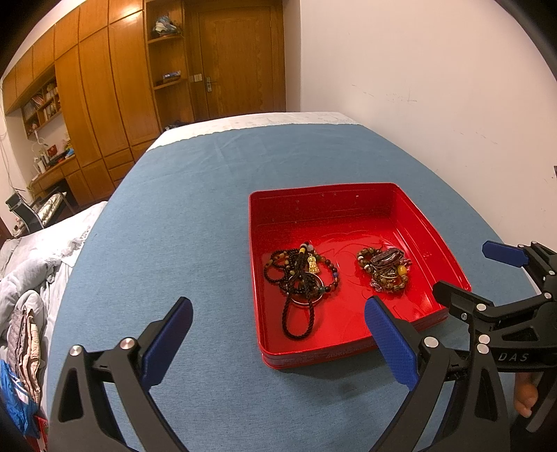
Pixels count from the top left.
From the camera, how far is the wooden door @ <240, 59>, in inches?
It's roughly 67.8 in from the lens.

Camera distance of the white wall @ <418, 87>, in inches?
About 19.5 in.

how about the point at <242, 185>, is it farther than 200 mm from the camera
yep

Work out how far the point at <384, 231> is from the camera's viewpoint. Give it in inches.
Its depth is about 13.2 in.

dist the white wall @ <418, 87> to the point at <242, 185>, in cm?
Around 71.9 cm.

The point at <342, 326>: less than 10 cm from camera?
nope

